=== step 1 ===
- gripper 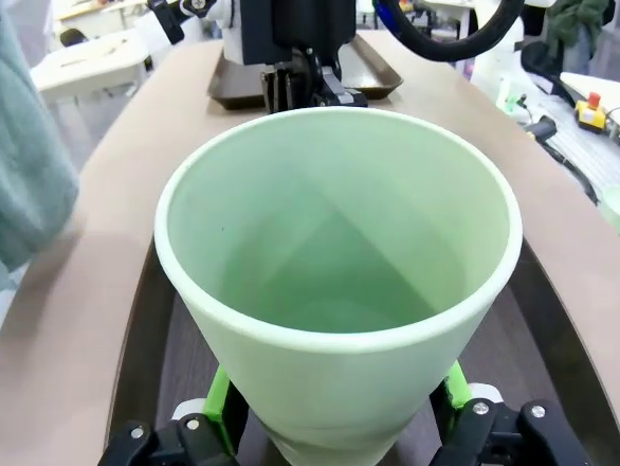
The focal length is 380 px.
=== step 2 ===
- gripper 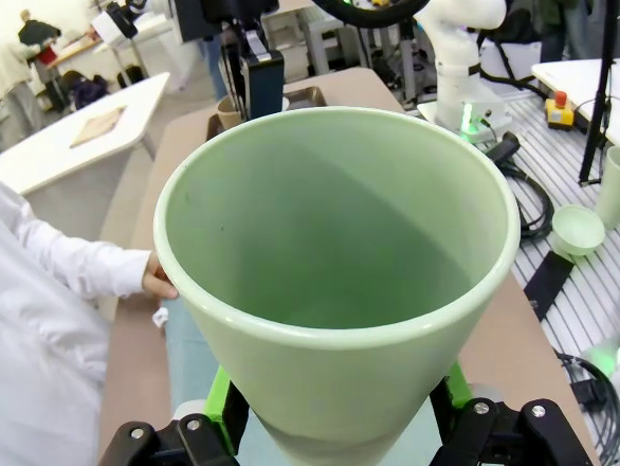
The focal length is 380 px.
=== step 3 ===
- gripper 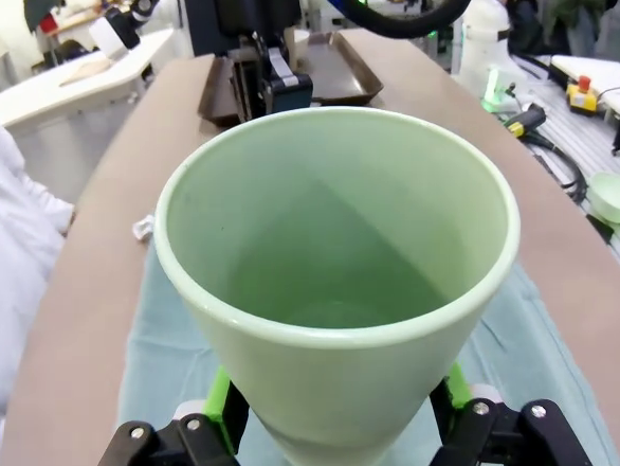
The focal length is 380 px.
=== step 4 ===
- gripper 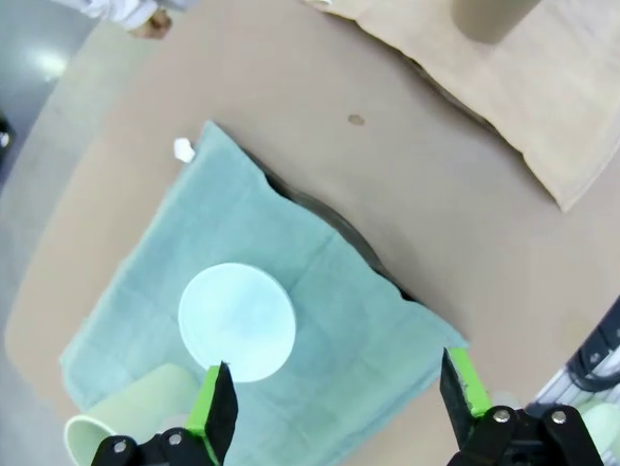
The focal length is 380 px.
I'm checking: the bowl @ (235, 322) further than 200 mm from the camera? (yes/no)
yes
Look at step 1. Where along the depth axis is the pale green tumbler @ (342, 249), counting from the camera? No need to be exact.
144 mm
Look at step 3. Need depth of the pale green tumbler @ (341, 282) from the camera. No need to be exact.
153 mm
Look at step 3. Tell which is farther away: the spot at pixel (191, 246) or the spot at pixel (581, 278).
the spot at pixel (581, 278)
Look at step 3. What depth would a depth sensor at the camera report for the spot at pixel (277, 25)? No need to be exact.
219 mm
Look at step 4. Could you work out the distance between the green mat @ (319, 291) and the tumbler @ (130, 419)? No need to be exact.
216 mm
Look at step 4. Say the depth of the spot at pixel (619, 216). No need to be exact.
330 mm
